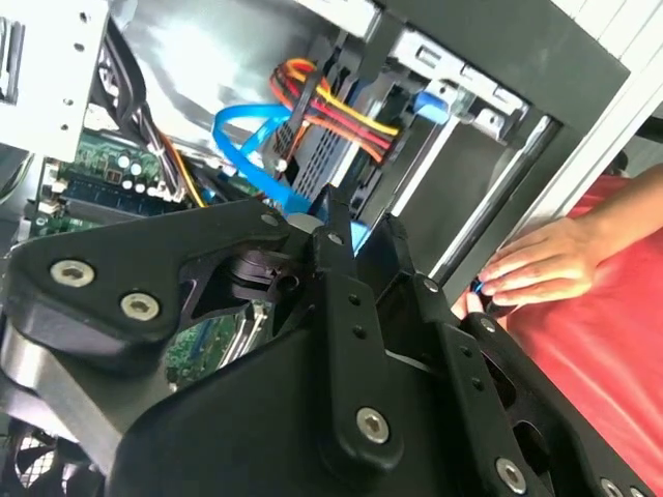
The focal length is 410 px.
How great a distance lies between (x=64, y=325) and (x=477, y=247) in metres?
0.217

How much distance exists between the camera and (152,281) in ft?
0.240

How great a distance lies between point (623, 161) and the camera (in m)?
0.923

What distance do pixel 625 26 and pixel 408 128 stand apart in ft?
1.102

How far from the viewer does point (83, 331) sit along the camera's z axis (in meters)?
0.062

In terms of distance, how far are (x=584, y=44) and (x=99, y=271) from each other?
21.5 centimetres

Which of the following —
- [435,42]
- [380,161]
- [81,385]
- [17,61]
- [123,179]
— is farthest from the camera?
[123,179]

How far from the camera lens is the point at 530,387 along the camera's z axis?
9.8cm

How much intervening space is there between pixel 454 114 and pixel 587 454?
16.5 centimetres

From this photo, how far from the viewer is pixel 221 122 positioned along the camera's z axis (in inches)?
7.58

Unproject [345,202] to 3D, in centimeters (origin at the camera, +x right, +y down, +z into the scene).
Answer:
(0.6, -1.6, 14.8)

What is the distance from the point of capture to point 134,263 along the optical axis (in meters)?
0.075

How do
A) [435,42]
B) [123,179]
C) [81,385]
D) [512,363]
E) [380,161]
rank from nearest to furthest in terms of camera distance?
[81,385], [512,363], [435,42], [380,161], [123,179]

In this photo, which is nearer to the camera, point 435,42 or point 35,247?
point 35,247

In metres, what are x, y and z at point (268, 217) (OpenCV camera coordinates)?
(-0.017, -0.008, 0.115)

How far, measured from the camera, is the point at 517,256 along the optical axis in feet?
1.541

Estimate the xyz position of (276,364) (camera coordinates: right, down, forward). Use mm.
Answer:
(-10, 21, 74)

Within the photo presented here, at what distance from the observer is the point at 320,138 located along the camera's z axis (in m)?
0.251

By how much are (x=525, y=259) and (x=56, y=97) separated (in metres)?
0.457

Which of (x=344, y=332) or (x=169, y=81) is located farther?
(x=169, y=81)

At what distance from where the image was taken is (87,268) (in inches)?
2.72

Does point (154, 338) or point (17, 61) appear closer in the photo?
point (154, 338)

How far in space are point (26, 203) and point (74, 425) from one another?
0.320 meters
